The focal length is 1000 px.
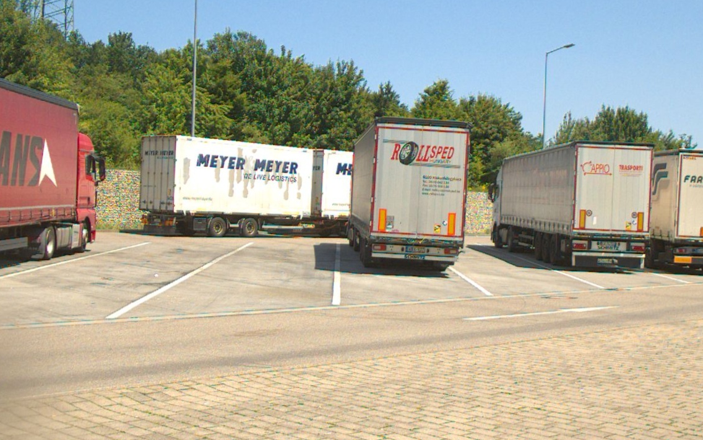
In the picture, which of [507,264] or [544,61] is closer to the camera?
[507,264]

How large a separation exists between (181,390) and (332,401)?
4.09 feet

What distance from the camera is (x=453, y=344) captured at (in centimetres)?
1242

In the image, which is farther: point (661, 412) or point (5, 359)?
point (5, 359)

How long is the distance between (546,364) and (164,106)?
43615mm

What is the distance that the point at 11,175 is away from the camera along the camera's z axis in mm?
22634

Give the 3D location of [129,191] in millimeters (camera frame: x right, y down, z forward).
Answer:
(-10283, -1242, 46452)

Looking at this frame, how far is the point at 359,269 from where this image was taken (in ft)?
92.1

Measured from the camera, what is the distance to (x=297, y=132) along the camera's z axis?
5761cm

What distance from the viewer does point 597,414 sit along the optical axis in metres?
7.71

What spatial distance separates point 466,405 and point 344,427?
4.55ft

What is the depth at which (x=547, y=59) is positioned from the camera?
69.2 meters

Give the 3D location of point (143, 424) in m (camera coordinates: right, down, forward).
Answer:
(-1.40, 1.31, 6.73)

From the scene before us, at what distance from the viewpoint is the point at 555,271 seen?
30909mm

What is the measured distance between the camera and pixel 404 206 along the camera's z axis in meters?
26.9

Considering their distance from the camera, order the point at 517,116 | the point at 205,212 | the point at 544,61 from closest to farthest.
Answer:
the point at 205,212
the point at 544,61
the point at 517,116

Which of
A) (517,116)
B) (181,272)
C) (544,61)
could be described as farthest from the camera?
(517,116)

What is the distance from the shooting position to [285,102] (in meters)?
57.3

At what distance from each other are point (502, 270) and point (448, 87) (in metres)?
41.2

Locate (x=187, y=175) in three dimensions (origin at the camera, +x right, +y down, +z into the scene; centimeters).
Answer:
(-692, -177, 4215)

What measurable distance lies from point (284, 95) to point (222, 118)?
5358mm

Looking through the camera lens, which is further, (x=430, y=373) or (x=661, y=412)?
(x=430, y=373)

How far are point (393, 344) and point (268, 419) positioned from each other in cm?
550
